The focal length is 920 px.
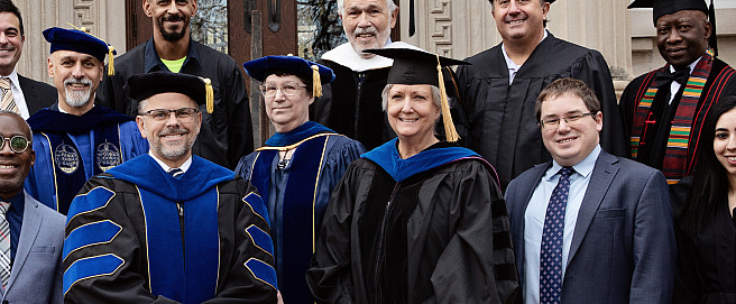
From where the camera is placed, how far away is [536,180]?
11.4ft

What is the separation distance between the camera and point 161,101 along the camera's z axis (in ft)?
10.9

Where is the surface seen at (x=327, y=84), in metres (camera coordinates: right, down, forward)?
(-0.19, -0.31, 4.32)

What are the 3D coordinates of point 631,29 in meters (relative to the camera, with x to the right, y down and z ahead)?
(1.93, -0.90, 7.05)

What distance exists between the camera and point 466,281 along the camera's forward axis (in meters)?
3.08

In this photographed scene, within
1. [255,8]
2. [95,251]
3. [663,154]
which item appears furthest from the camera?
[255,8]

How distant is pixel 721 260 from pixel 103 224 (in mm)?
2122

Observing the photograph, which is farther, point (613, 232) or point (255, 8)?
point (255, 8)

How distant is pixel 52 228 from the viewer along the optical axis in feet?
10.7

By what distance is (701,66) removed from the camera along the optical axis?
4.11 m

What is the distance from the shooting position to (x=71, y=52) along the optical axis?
3790mm

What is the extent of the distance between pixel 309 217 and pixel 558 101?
1.02 metres

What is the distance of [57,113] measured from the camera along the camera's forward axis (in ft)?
12.3

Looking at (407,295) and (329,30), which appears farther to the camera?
(329,30)

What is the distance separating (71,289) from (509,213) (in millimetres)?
1621

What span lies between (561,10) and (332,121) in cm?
228

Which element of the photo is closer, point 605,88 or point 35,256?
point 35,256

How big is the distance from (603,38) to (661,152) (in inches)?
78.6

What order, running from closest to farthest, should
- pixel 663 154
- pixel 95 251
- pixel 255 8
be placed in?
pixel 95 251 → pixel 663 154 → pixel 255 8

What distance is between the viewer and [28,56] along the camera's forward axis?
637 centimetres

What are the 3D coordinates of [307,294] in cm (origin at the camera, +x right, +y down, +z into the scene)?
(-23, 55, 353)

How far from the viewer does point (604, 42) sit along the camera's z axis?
19.4 feet

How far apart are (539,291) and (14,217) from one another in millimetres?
1909
